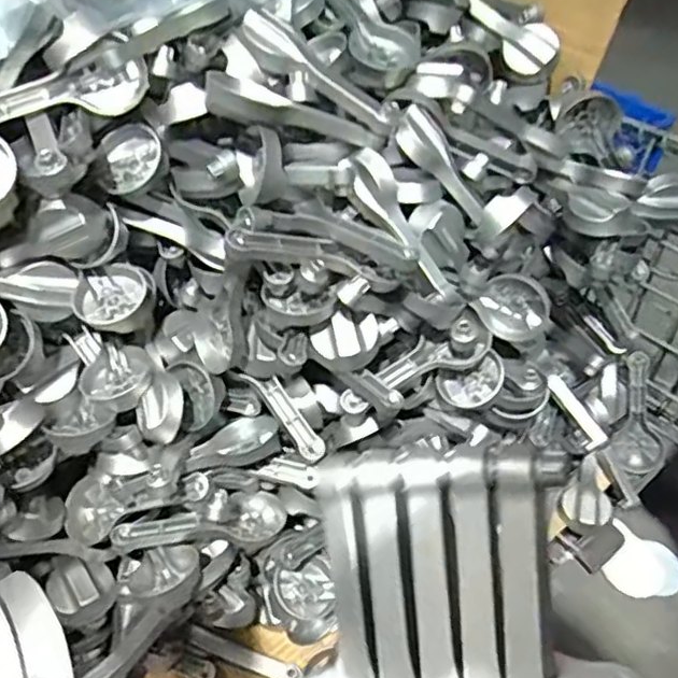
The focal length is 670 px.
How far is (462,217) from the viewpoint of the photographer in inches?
21.58

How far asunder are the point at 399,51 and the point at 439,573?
462 millimetres

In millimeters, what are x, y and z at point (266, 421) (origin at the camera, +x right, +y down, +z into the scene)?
(-63, 71, 573)

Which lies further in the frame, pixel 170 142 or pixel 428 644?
pixel 170 142

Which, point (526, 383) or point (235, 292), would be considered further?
point (526, 383)

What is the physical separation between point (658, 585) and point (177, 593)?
2.047 feet

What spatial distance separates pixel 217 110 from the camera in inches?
18.32

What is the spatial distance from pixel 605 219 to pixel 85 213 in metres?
0.422

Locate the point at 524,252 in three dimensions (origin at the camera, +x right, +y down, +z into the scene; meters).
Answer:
(0.180, -0.084, 0.648)

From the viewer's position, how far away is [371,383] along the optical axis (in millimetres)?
519

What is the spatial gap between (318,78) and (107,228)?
20.1 cm

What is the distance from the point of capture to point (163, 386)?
20.65 inches

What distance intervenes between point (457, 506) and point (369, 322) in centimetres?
29.0

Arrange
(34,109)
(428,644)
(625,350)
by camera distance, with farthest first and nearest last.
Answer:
(625,350)
(34,109)
(428,644)

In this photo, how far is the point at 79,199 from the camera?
0.495 m

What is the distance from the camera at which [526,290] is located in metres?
0.532

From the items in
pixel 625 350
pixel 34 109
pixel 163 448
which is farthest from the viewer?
pixel 625 350

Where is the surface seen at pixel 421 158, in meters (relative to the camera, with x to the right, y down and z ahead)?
(0.064, -0.141, 0.523)

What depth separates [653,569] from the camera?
846 mm

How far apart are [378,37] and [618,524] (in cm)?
68.1

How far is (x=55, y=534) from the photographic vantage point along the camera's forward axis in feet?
1.800

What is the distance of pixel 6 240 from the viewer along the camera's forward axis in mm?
521
